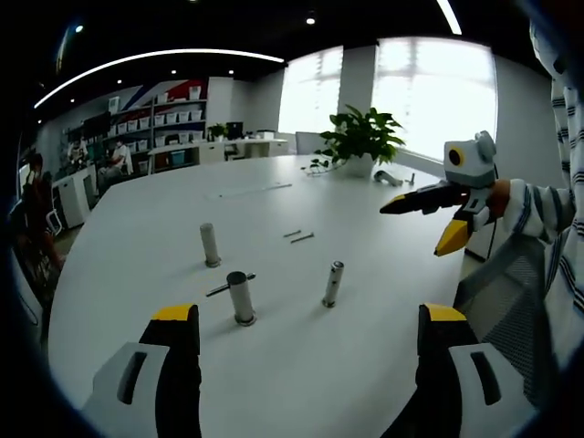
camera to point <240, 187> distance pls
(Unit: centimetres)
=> Looking through the camera, point <240, 187> is about 59.8 centimetres away.
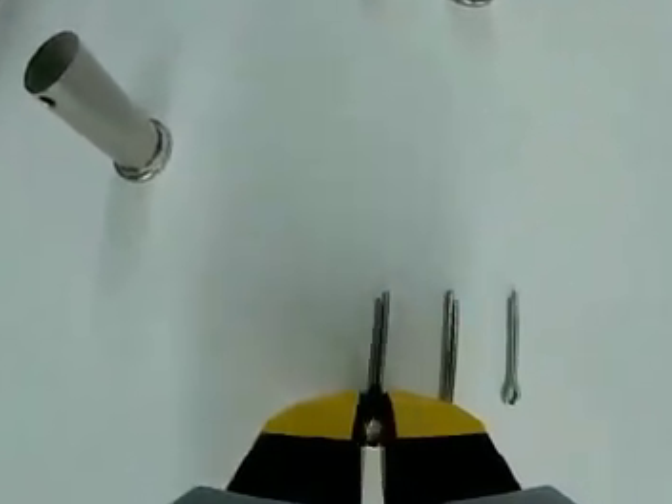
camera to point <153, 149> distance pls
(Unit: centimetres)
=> Looking through the camera, point <153, 149> is about 13.4 centimetres away.
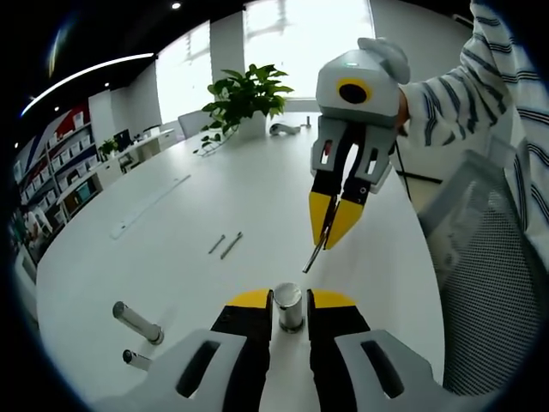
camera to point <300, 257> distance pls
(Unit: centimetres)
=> Looking through the camera, point <300, 257> is about 22.3 centimetres away.
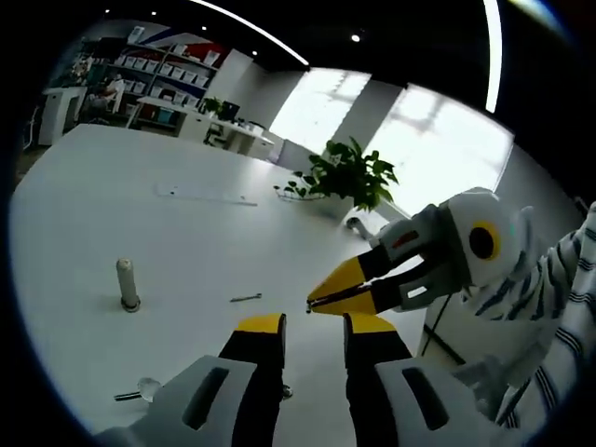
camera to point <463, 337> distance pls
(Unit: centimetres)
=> Looking through the camera, point <463, 337> is about 156.1 centimetres away.
